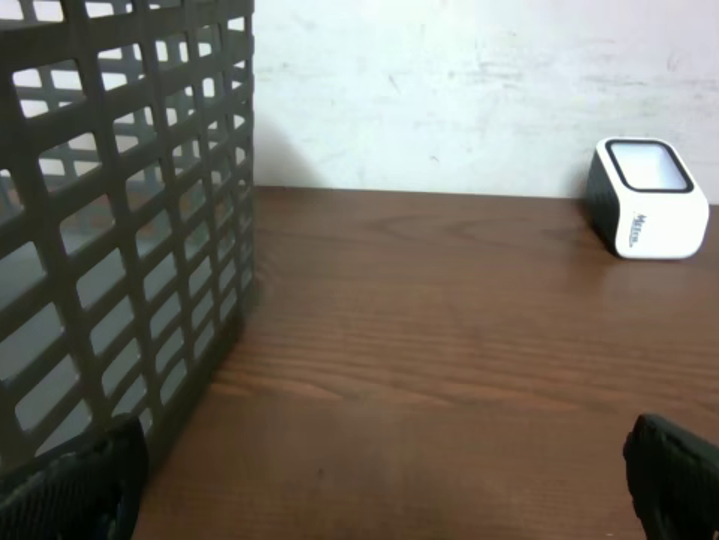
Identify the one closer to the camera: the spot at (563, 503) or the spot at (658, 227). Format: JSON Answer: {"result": "spot at (563, 503)"}
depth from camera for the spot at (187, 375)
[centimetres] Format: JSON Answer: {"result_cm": 30.5}
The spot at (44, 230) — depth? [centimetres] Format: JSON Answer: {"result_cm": 16.1}
